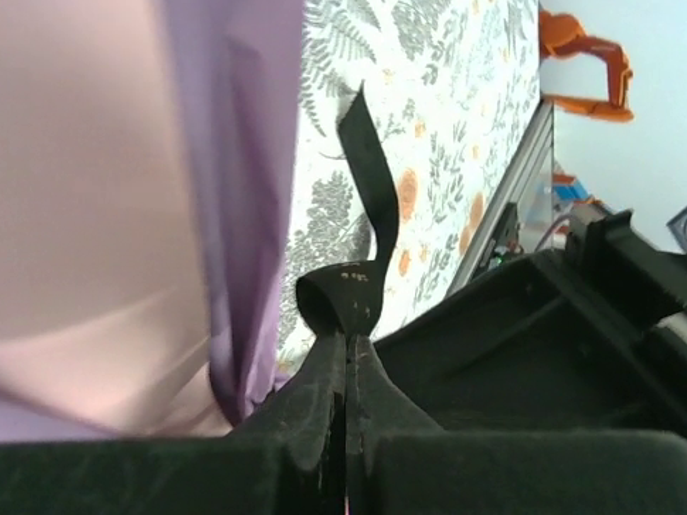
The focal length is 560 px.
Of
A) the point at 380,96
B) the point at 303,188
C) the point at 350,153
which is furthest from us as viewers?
the point at 380,96

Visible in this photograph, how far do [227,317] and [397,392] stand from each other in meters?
0.138

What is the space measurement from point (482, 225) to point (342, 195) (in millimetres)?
305

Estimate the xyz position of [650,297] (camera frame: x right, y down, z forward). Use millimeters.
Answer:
(89, 12, 159)

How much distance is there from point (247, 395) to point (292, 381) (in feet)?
0.438

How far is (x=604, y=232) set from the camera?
0.557 feet

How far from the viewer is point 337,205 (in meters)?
0.345

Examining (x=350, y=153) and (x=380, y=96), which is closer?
(x=350, y=153)

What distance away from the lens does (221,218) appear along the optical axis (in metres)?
0.213

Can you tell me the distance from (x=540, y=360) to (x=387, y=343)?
0.050m

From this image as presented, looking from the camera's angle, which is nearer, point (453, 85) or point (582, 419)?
point (582, 419)

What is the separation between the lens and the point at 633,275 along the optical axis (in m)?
0.163

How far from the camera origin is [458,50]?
470 mm

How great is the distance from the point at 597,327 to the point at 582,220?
0.034m

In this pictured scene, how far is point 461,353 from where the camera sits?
0.590ft

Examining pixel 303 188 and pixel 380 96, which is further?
pixel 380 96

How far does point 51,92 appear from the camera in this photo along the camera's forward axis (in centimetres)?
14.8

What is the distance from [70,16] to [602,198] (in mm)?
884

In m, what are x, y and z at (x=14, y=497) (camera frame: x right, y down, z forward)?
(-0.019, 0.014, 0.031)

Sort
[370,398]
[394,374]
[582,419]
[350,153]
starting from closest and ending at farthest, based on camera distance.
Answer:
[370,398] < [582,419] < [394,374] < [350,153]

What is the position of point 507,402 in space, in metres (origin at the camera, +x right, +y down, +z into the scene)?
(0.048, 0.043, 0.162)

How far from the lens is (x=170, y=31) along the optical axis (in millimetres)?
178

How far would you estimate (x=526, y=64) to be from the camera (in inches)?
25.93
